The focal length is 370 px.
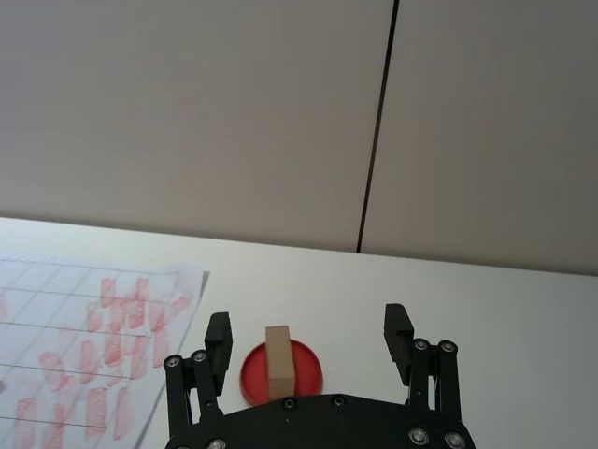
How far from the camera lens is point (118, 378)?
0.299 metres

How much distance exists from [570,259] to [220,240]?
41.9cm

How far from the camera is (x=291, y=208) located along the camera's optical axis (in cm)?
42.8

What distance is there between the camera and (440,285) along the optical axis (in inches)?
15.92

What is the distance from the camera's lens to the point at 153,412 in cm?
28.1

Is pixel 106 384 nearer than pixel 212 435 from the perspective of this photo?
No

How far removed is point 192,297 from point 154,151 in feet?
0.551

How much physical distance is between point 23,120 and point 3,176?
86 millimetres

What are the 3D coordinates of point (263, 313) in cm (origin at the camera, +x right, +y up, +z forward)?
(-3.7, -8.8, 36.0)

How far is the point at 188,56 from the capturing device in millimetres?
354

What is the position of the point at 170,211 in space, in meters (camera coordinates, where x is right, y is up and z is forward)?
(-0.157, 0.015, 0.442)

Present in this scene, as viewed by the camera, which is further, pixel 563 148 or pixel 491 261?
pixel 491 261

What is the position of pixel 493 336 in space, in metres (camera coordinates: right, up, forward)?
(0.189, -0.110, 0.358)

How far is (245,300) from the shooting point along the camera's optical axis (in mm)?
370

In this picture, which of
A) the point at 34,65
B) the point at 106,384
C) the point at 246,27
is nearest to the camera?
the point at 106,384

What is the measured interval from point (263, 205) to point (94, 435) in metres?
0.263

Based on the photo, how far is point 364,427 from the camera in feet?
0.333

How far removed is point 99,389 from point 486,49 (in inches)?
17.49

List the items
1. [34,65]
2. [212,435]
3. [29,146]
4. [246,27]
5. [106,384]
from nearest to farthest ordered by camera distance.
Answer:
[212,435] < [106,384] < [246,27] < [34,65] < [29,146]

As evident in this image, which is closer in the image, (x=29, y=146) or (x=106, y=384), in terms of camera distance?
(x=106, y=384)

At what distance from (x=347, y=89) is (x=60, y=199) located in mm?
365

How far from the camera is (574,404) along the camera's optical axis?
312mm

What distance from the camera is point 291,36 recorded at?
0.339m
